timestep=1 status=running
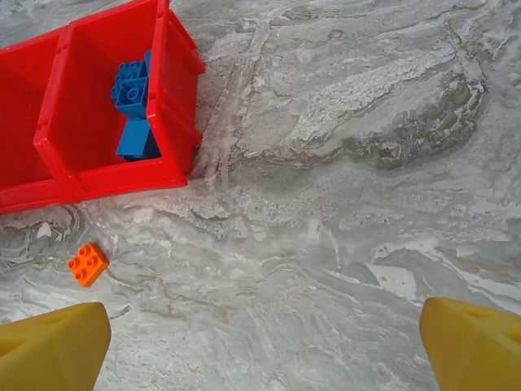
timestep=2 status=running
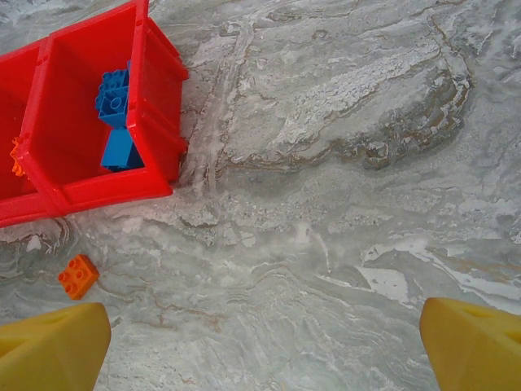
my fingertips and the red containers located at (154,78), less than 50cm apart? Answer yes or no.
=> Yes
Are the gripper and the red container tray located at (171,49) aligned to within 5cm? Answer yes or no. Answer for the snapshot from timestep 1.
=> No
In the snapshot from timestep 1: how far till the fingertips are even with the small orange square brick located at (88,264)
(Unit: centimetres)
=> 17.8cm
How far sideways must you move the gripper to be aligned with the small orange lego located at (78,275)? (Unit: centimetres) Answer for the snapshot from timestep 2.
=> 17.5cm to the left
